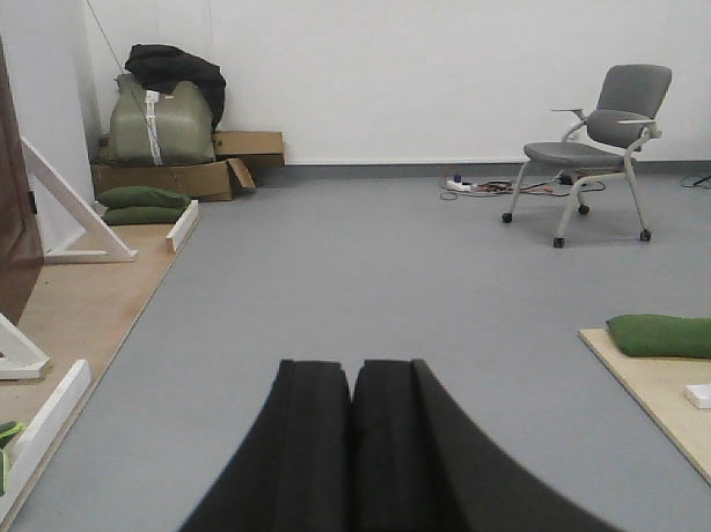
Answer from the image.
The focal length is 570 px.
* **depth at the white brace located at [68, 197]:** 2.45 metres.
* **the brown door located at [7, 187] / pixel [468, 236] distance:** 2.06 metres.
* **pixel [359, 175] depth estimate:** 4.14 metres.
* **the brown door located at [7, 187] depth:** 2.11 metres.
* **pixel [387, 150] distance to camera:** 4.07 metres.
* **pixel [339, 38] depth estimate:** 3.75 metres.
